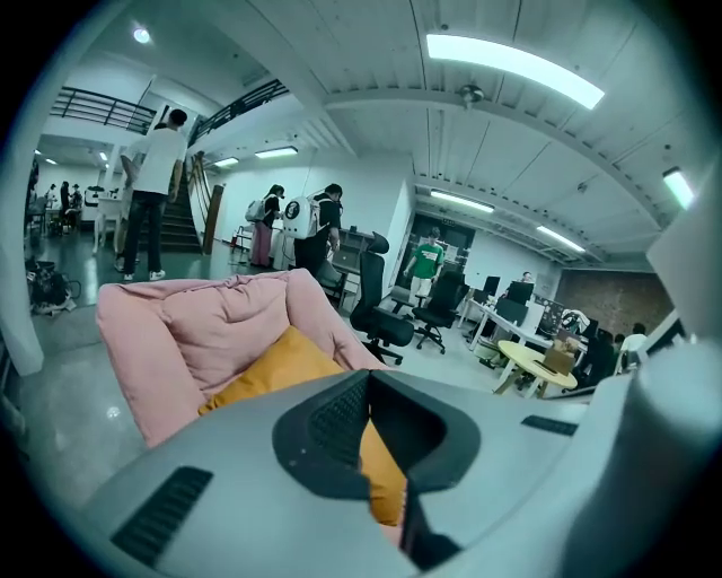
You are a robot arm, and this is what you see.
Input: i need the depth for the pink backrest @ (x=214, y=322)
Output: 0.27 m.
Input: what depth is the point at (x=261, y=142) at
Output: 2.61 m.
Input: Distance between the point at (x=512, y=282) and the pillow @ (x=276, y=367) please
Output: 2.86 m.
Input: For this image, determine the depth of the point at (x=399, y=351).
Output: 1.92 m.
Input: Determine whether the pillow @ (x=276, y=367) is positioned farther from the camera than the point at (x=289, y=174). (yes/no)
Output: No.
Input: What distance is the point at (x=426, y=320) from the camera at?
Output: 2.10 m.
